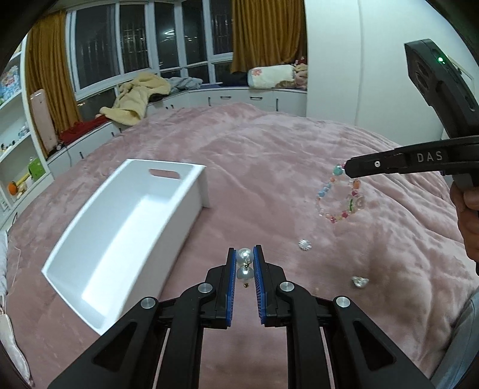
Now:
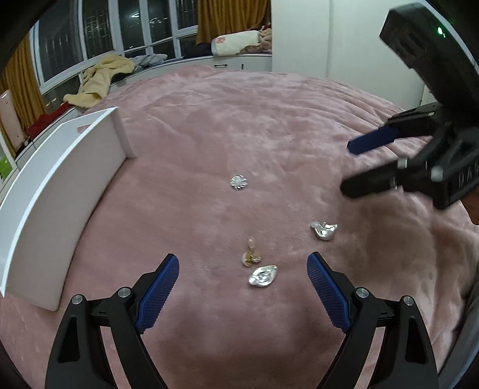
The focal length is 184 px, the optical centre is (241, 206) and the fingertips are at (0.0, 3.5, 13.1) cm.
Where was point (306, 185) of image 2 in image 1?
[349, 249]
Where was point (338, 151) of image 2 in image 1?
[371, 219]
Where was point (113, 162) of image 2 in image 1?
[195, 212]
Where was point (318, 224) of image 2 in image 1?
[356, 278]
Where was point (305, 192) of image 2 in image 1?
[349, 254]
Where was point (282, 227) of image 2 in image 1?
[334, 280]
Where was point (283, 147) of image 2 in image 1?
[333, 214]
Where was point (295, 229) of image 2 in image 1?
[342, 281]
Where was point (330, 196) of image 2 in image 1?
[365, 257]
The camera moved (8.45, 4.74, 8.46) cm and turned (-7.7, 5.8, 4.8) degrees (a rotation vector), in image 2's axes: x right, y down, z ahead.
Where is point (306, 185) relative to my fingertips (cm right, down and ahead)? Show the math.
Same point in image 1: (349, 249)
Lens distortion: too large to triangulate
Depth by eye ≈ 21.9 cm
Right of the camera ≈ 8.1 cm
Down from the camera ≈ -2.6 cm
From the fingertips = (right, down, depth) − fingertips = (8.1, -2.6, 21.9) − (0.0, 3.5, 13.1) = (8.1, -6.1, 8.8) cm
Would the fingertips close on that exact spot? no
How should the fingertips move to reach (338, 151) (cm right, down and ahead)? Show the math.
Same point in image 1: (371, 219)
Lens distortion: too large to triangulate
Depth by eye ≈ 25.2 cm
Right of the camera ≈ 15.2 cm
Down from the camera ≈ -8.6 cm
From the fingertips = (right, down, depth) − fingertips = (15.2, -8.6, 25.2) − (0.0, 3.5, 13.1) = (15.2, -12.1, 12.1) cm
Would the fingertips close on that exact spot? no
